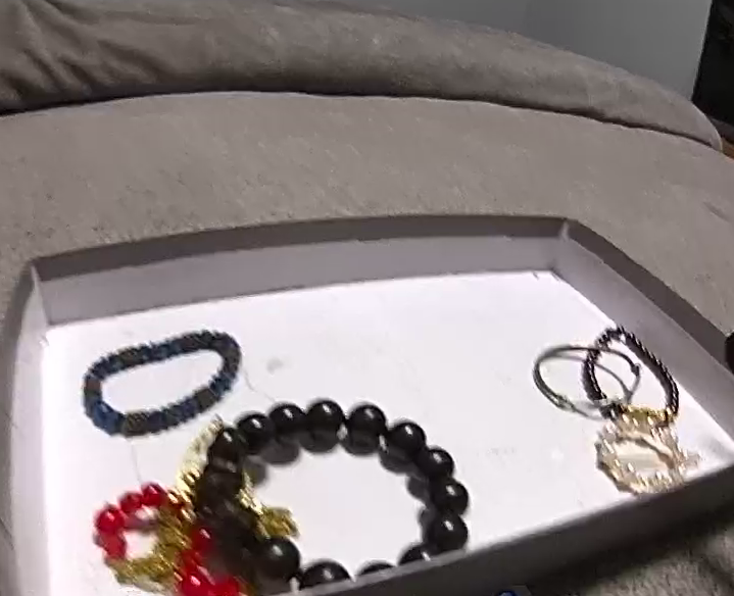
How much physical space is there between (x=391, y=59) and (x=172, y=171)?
45.5 centimetres

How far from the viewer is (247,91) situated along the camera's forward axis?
761 millimetres

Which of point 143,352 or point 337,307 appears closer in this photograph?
point 143,352

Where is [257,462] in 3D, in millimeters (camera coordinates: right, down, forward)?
(-36, 54, 202)

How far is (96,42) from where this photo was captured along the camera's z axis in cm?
68.7

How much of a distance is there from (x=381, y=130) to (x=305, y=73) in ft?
0.631

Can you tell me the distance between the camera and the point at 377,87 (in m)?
0.825

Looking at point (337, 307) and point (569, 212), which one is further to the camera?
point (569, 212)

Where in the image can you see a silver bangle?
(575, 383)

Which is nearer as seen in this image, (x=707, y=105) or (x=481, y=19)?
(x=707, y=105)

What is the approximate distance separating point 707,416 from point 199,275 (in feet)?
0.806

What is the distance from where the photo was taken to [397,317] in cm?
29.6

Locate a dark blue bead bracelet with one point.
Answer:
[161,390]

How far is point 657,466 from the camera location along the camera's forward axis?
22.7 centimetres

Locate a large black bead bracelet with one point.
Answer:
(355, 490)

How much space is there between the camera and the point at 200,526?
161mm

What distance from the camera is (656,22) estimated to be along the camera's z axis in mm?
1958

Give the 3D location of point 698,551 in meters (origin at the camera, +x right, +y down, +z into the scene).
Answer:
(0.122, 0.084, 0.191)

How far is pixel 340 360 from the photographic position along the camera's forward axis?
261 millimetres

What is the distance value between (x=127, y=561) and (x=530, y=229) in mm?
275
